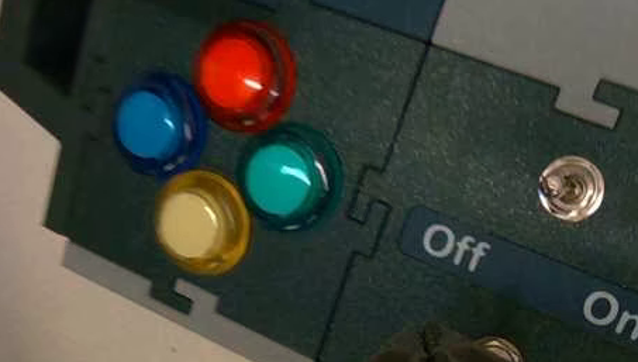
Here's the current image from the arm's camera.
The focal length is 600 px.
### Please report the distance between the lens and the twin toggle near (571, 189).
15.1 cm

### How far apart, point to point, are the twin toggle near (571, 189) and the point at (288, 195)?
7.8 cm

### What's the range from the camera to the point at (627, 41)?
14.6 cm

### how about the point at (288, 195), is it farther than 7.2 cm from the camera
Yes

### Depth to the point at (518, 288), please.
15.7 cm

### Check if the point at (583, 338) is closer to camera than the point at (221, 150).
Yes

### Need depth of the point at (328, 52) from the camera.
17.6 cm

